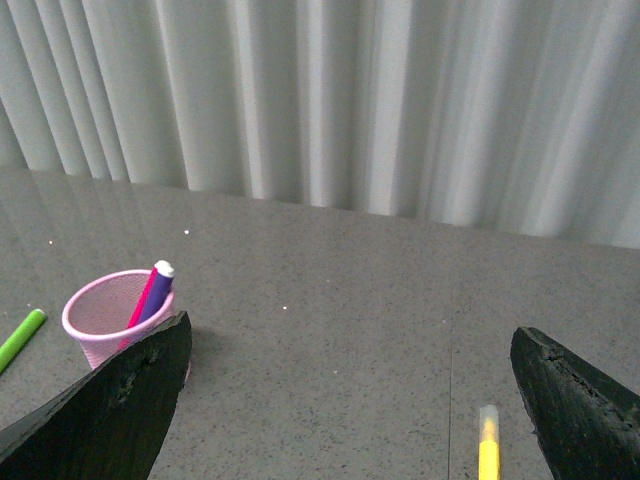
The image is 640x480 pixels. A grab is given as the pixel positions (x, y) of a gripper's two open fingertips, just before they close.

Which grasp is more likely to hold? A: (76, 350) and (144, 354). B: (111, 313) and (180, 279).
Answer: B

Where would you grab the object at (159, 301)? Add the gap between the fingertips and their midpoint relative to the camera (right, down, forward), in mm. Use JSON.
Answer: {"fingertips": [[55, 353], [164, 352]], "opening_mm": 89, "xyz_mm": [-172, 88, 324]}

